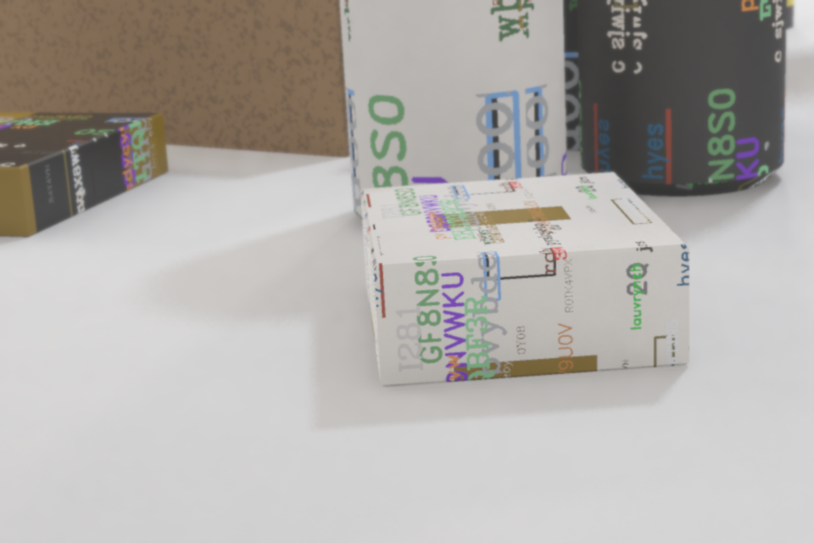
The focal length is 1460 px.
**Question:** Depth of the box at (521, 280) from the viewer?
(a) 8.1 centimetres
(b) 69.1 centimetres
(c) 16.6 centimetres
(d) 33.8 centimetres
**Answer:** d

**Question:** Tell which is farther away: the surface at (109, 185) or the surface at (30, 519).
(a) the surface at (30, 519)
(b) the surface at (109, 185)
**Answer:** b

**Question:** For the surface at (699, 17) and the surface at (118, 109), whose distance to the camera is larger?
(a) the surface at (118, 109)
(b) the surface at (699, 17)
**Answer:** a

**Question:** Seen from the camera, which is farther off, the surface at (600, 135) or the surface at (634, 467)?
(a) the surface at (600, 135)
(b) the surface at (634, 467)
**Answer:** a

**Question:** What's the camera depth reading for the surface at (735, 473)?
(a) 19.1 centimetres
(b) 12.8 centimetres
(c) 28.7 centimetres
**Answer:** c

